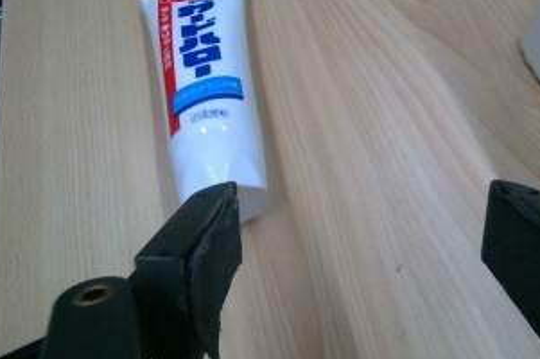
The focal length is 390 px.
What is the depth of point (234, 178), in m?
0.161
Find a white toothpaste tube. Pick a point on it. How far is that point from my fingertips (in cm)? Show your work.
Where the fingertips would meet: pixel (360, 207), depth ≈ 11.2 cm
White toothpaste tube: pixel (196, 17), depth ≈ 20.5 cm
Ahead = object depth - fingertip depth = 20.5 - 11.2 = 9.3 cm
Right of the fingertips ≈ -7.9 cm
Down from the fingertips ≈ -9.4 cm
Straight-line distance = sqrt(ahead^2 + right^2 + down^2) = sqrt(9.3^2 + (-7.9)^2 + (-9.4)^2) = 15.4 cm
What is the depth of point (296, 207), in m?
0.185
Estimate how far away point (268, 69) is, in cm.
22.2
